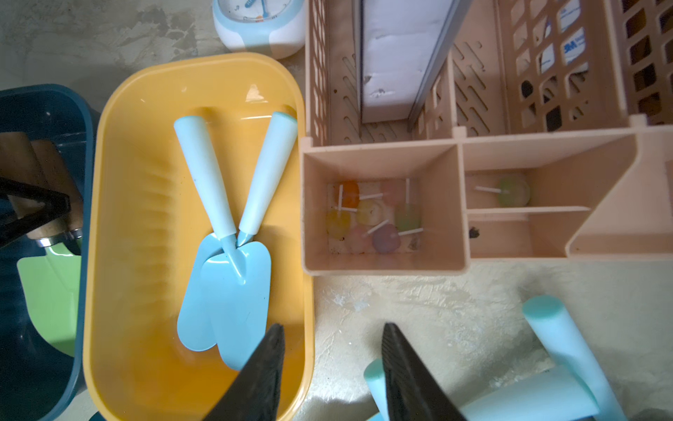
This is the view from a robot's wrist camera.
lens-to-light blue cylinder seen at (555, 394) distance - 15.3 centimetres.
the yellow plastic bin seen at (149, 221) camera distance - 21.5 centimetres.
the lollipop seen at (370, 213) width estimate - 2.3 centimetres.
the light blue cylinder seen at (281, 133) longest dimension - 11.1 centimetres.
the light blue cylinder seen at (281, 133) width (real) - 2.2 centimetres.
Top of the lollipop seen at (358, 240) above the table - 1.5 centimetres.
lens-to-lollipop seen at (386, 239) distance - 19.8 centimetres.
